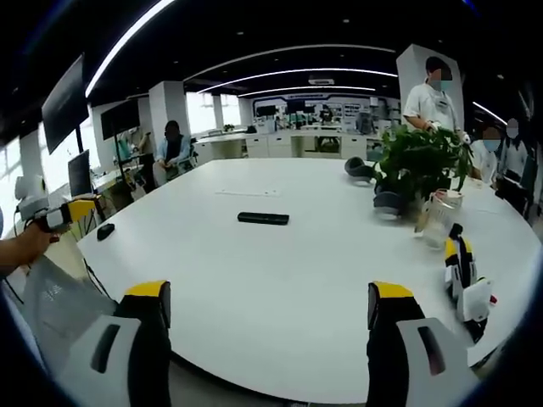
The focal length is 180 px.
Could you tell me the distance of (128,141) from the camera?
1.561 metres

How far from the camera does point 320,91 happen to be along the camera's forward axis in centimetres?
438.0

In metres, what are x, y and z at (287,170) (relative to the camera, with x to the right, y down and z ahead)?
(0.088, -0.174, 0.925)

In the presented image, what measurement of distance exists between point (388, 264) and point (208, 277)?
14.79 inches

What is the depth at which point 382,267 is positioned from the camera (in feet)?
0.982

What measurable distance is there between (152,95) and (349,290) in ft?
15.703

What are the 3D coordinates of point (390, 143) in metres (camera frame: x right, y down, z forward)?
(0.378, -0.190, 0.448)

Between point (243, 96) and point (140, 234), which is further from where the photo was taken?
point (243, 96)

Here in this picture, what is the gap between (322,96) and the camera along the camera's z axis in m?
4.394

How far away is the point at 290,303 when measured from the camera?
0.266 meters

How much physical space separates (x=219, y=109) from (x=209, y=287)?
18.113ft

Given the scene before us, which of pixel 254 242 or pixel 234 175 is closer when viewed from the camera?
pixel 254 242

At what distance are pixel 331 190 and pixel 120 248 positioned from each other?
77.9 cm

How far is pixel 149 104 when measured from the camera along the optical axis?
3.090 meters

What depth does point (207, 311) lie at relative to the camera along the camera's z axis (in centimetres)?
25.6

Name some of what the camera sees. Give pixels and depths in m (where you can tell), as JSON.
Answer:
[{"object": "clear jar", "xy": [434, 219]}, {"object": "counter", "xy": [280, 280], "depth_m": 0.315}, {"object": "remote control", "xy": [263, 218], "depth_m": 0.501}, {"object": "potted plant", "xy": [416, 161], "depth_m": 0.379}]

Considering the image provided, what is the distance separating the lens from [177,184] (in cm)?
91.9

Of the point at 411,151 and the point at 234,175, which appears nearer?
the point at 411,151
